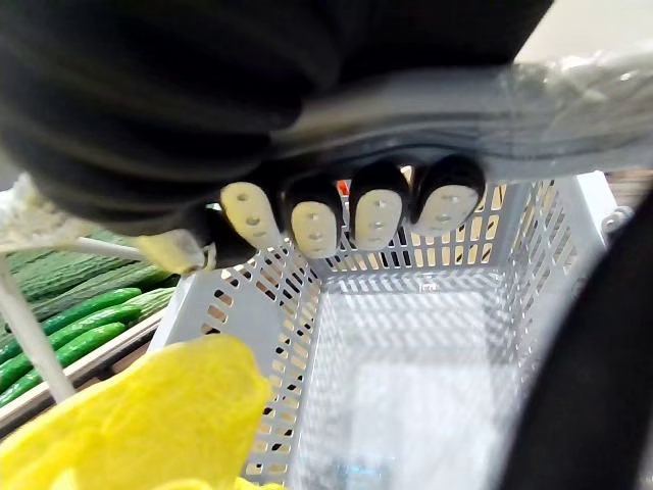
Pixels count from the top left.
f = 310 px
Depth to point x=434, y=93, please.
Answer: Depth: 6 centimetres.
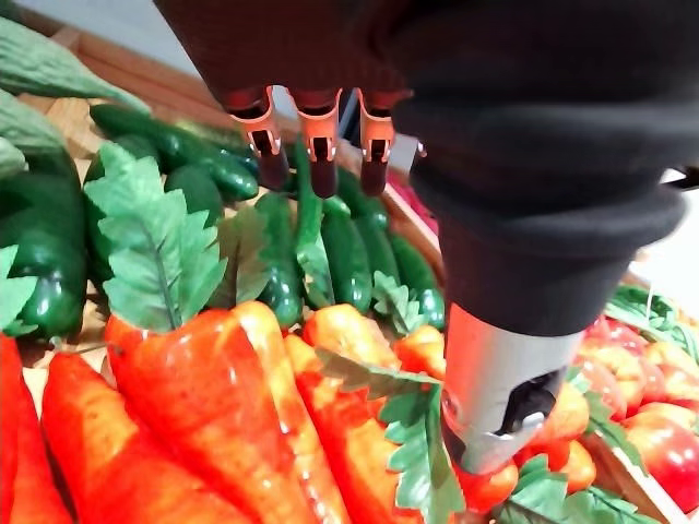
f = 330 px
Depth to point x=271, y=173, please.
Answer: Depth: 15 centimetres.
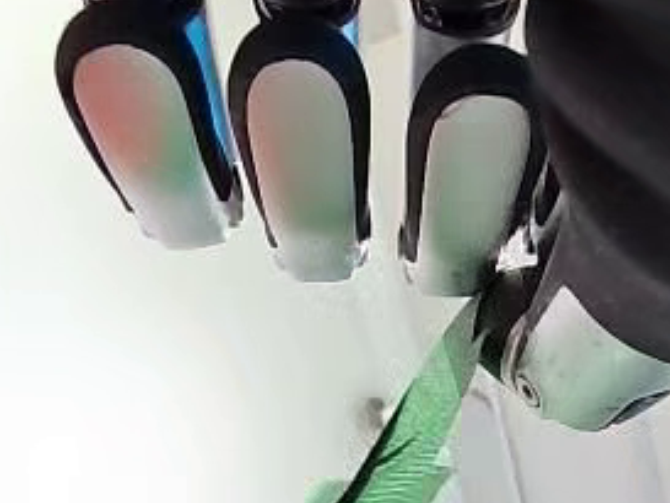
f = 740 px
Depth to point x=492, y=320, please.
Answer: Depth: 13 centimetres.
